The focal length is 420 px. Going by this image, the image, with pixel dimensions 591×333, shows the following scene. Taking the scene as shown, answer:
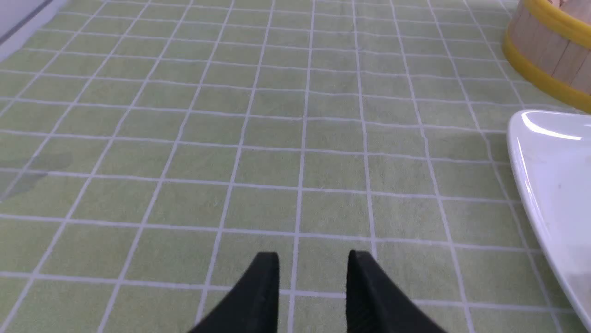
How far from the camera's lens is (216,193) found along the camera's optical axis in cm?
27.9

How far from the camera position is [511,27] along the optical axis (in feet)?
1.41

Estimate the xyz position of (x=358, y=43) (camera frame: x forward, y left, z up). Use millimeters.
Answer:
(437, -63, 134)

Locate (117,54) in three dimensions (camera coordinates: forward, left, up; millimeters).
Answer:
(398, 172, 112)

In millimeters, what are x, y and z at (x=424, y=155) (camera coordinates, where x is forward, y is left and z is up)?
(318, -96, 12)

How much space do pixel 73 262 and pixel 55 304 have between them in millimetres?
26

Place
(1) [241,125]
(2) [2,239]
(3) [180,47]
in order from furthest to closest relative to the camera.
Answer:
1. (3) [180,47]
2. (1) [241,125]
3. (2) [2,239]

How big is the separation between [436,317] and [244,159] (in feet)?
0.54

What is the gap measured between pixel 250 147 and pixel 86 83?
16.4 centimetres

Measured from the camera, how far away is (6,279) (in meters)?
0.23

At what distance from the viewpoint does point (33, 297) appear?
0.22 meters

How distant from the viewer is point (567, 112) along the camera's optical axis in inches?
14.63

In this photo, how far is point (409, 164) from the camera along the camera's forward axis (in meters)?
0.31

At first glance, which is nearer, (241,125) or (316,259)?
(316,259)

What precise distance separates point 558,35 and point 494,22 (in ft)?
0.45

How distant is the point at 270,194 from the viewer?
28.1 centimetres

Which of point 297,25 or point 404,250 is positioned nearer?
point 404,250

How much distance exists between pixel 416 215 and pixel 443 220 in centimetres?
1.8

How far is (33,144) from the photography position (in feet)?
1.00

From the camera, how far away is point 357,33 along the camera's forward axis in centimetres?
45.2

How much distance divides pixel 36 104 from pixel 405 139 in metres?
0.30

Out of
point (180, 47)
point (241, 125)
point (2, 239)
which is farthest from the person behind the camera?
point (180, 47)
